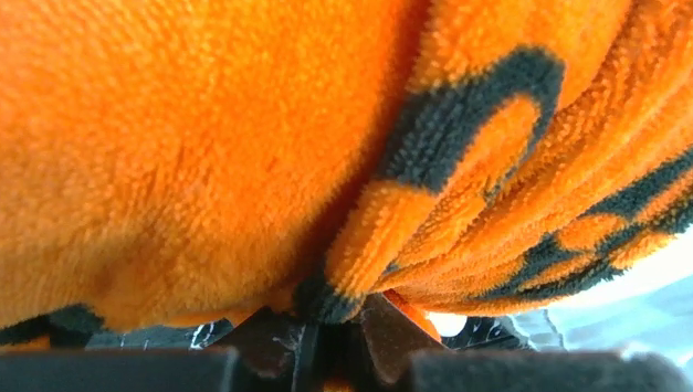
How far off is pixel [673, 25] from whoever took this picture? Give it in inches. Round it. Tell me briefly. Close to 3in.
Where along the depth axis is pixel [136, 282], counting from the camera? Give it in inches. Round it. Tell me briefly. Its depth is about 3in.
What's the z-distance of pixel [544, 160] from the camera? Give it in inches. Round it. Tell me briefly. 3in or so.
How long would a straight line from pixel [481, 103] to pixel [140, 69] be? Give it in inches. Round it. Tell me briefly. roughly 2in
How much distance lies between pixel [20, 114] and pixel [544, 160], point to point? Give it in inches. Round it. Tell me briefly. About 3in.
